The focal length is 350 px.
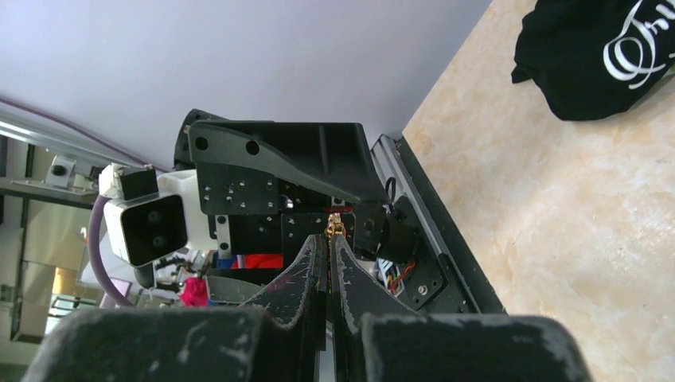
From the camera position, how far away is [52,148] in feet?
2.21

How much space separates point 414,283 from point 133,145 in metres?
0.63

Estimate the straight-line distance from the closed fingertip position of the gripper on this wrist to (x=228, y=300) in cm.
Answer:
11.9

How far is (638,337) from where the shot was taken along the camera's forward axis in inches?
10.60

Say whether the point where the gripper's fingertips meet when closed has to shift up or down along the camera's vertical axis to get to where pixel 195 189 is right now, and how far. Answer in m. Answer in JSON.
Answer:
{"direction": "up", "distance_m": 0.023}

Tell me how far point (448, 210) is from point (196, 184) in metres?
0.38

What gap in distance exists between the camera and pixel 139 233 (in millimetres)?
212

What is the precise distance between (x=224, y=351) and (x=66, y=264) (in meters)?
4.51

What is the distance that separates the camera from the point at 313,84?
27.28 inches

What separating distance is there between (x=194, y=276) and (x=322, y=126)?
2970 millimetres

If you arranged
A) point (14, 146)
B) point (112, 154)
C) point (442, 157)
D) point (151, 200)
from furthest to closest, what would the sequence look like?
point (14, 146)
point (112, 154)
point (442, 157)
point (151, 200)

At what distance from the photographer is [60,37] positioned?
1.906ft

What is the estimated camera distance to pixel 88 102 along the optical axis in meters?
0.65

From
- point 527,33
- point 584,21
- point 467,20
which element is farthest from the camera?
point 467,20

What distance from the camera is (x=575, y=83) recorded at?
329 millimetres

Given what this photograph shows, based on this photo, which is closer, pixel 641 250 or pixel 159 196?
pixel 159 196

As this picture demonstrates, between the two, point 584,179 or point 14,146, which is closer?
point 584,179

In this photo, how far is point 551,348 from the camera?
0.03 metres

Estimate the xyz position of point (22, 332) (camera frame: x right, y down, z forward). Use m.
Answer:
(-3.169, 1.396, 3.428)

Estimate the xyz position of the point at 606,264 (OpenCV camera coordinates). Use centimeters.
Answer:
(24.1, 6.4, 30.5)

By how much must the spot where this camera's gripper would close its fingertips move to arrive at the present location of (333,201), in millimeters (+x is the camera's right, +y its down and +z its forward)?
(1, -15, 83)

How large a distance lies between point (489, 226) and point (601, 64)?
8.17 inches

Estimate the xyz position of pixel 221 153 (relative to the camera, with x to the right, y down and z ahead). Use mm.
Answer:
(-65, -22, 192)

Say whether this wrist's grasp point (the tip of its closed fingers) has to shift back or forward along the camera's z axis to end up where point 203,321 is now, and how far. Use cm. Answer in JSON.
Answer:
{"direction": "back", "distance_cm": 11.6}

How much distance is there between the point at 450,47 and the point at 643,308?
56.0 cm

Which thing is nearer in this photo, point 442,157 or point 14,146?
point 442,157

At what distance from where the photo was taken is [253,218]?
0.778ft
